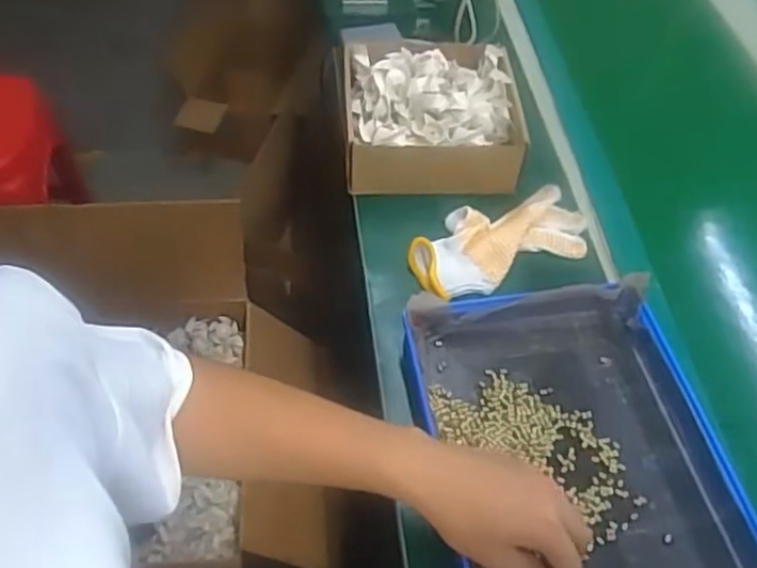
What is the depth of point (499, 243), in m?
0.751
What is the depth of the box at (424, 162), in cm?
84.4
